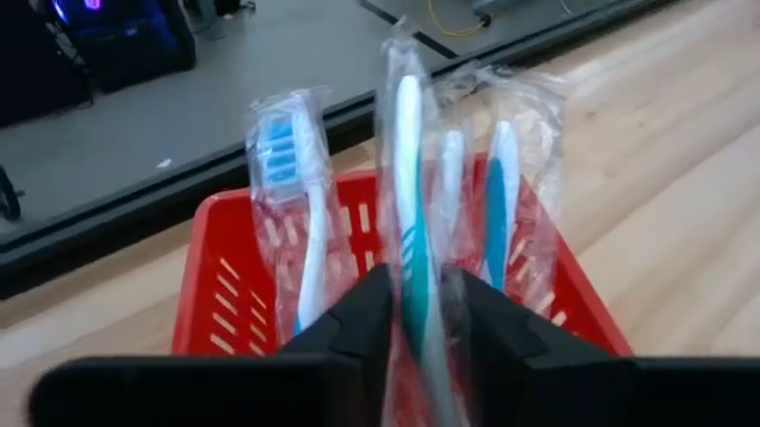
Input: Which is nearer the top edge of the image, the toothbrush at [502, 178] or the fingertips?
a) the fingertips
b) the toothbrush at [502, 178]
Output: b)
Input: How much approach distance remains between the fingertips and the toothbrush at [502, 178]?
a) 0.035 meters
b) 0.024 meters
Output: b)
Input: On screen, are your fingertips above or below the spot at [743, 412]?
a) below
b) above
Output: b)
